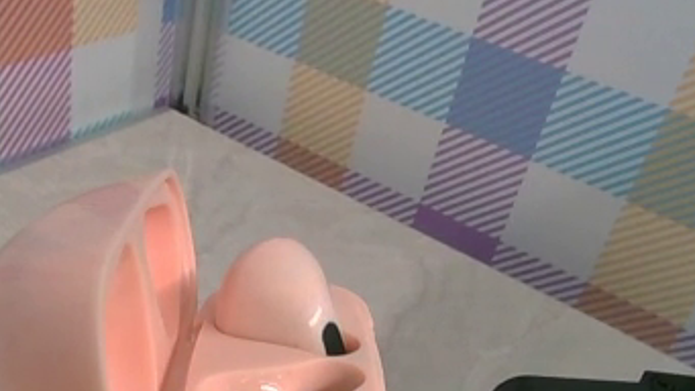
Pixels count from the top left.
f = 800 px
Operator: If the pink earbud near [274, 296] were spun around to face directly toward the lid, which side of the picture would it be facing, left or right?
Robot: Left.
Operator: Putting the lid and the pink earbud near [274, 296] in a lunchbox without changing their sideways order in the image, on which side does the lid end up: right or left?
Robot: Left.
